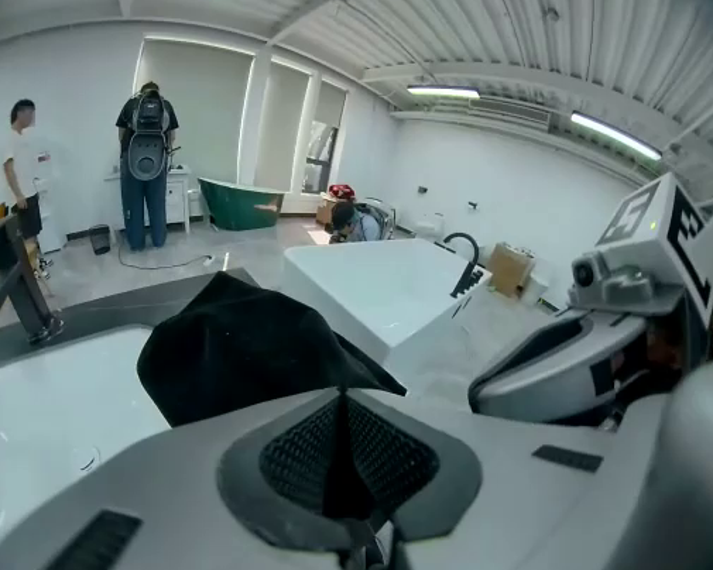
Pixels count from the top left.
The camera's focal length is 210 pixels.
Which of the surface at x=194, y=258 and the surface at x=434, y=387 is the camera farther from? The surface at x=194, y=258
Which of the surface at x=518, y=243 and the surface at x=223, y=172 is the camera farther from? The surface at x=518, y=243
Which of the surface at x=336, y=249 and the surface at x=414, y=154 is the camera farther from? The surface at x=414, y=154
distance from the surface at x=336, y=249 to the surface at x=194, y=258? 1.64 m
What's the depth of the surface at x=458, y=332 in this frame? 1.95 m
